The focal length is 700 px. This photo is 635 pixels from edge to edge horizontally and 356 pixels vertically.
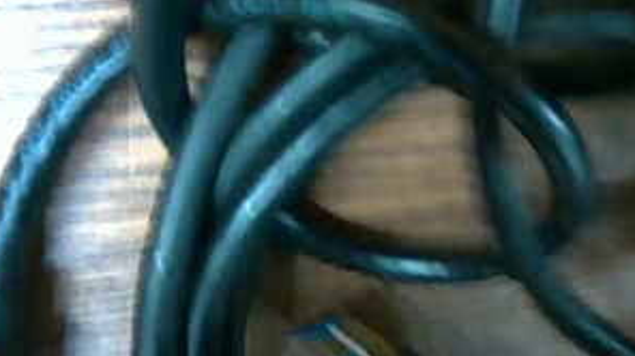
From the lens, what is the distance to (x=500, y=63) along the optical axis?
0.258ft

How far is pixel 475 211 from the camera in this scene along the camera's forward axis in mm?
107

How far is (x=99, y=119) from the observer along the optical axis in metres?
0.098

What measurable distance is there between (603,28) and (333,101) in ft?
0.120

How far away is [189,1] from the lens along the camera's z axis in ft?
0.272

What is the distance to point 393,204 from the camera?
105 millimetres

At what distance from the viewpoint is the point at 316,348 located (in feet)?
0.353

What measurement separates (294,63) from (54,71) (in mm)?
32

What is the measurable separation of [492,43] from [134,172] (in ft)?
0.168

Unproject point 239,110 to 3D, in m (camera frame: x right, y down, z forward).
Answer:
(-0.009, -0.008, 0.084)

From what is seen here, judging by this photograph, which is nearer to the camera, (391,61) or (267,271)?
(391,61)

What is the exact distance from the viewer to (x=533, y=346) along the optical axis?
0.116 meters

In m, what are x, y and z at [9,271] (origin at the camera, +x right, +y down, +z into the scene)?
(-0.038, 0.012, 0.097)

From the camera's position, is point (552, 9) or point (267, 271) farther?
point (267, 271)

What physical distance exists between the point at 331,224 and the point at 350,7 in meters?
0.036

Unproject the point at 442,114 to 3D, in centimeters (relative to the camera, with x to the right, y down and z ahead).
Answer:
(1.9, -0.9, 10.2)

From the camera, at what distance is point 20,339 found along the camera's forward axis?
3.96 inches

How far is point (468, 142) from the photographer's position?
0.103 m

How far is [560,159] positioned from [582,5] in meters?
0.020

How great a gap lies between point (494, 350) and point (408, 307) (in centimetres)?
1.8
